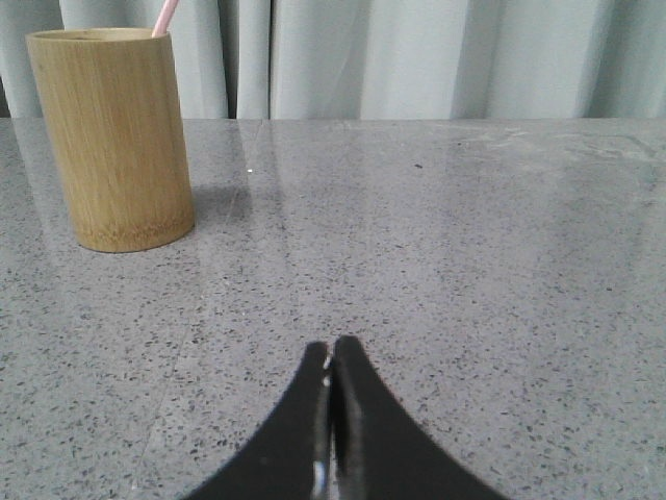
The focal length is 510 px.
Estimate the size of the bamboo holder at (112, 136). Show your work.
Real size ≈ 14.8 cm
Opposite edges: (96, 29), (129, 250)
Apparent size = √((129 − 96)² + (250 − 29)²) = 223 px
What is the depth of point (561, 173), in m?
0.48
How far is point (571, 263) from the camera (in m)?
0.33
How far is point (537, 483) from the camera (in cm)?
18.2
